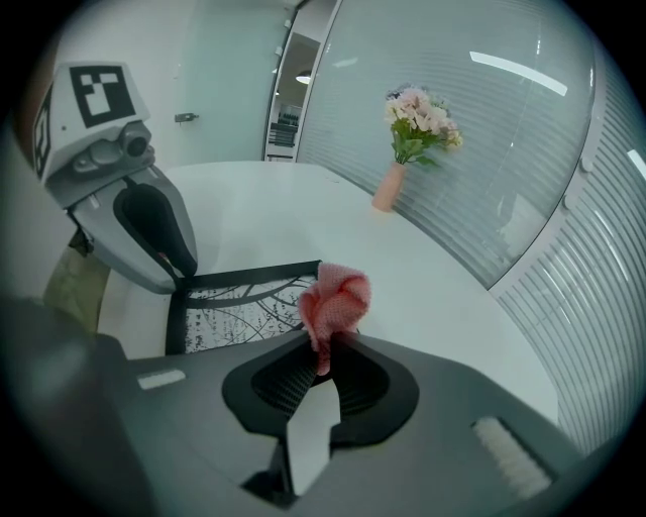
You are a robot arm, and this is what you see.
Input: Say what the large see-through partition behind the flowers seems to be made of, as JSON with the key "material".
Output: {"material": "glass"}
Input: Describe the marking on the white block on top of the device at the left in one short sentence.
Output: It has black and white square markers, like blocky printed codes.
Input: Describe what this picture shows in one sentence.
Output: A gripper holds a bunched pink cloth over a white table with a black-framed picture, a vase of flowers and another gripper device around it.
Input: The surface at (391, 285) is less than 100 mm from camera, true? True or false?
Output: false
